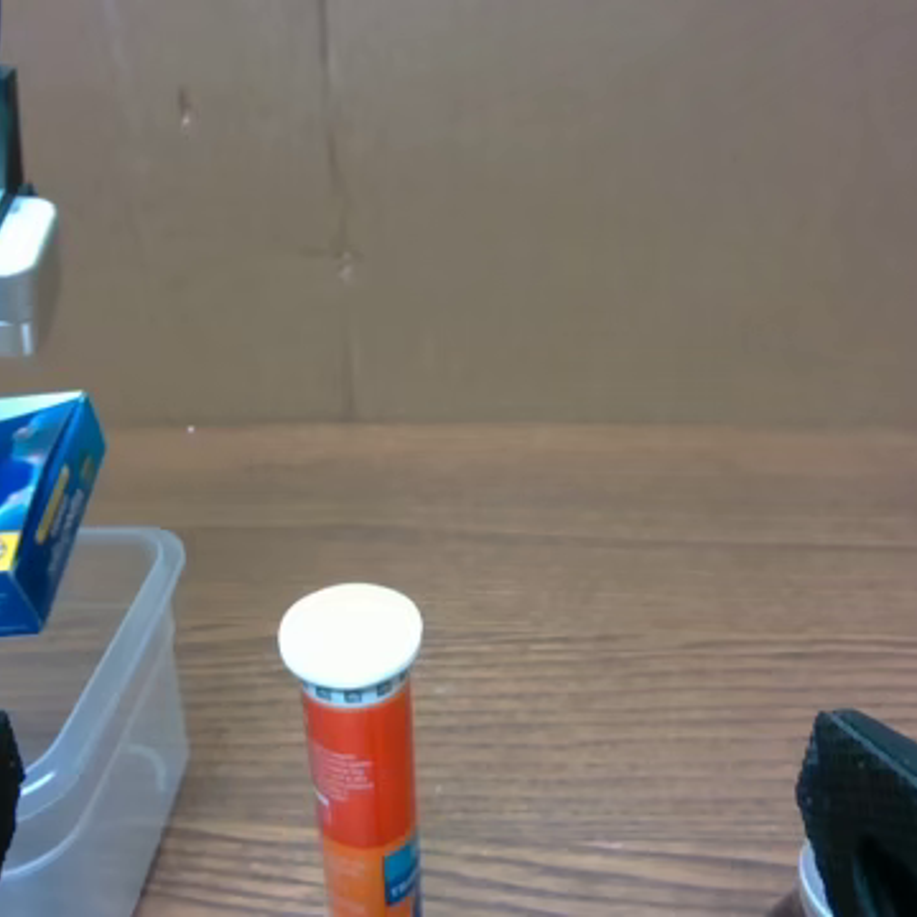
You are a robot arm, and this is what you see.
The side of the gripper that the white cap located at x=350, y=627 is on is the left.
Centering the tool tip on the container located at x=118, y=737 calls for a sideways translation of 0.084 m to the left.
Along the gripper's pointing direction, the container located at x=118, y=737 lies ahead of the fingertips by 0.117 m.
The white cap located at x=350, y=627 lies ahead of the gripper tips, along the gripper axis, by 0.092 m.
